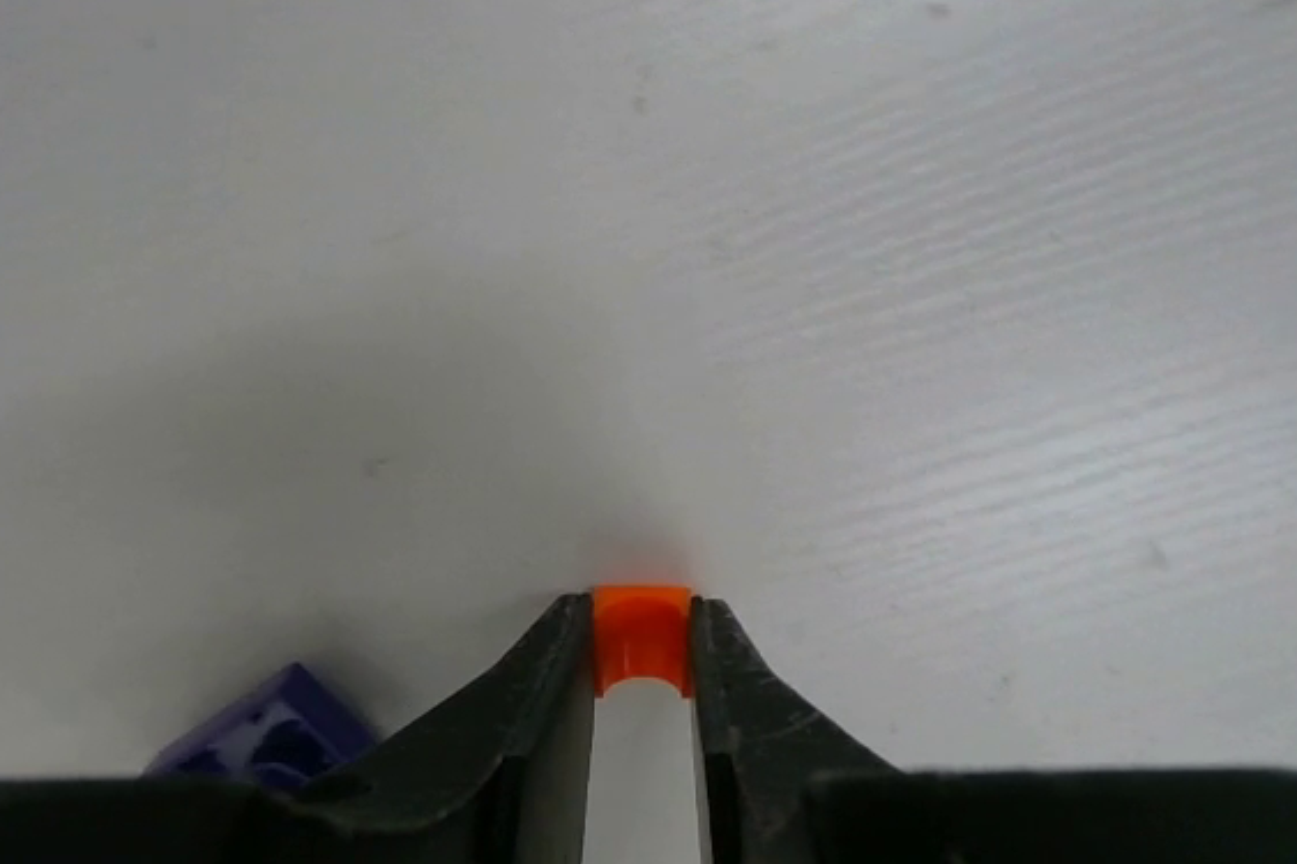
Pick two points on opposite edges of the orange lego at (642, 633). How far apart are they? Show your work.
Actual span ≈ 1.5 cm
Opposite edges: (642, 586), (642, 678)
Apparent span = 678 − 586 = 92 px
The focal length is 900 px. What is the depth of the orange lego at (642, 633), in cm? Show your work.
Distance from the camera = focal length × actual span / apparent span = 900 × 1.5 / 92 = 14.7 cm
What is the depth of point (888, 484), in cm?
14.9
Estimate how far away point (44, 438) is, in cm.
13.6
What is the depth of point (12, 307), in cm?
12.9
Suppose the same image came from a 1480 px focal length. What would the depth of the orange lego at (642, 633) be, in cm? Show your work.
Distance from the camera = focal length × actual span / apparent span = 1480 × 1.5 / 92 = 24.1 cm
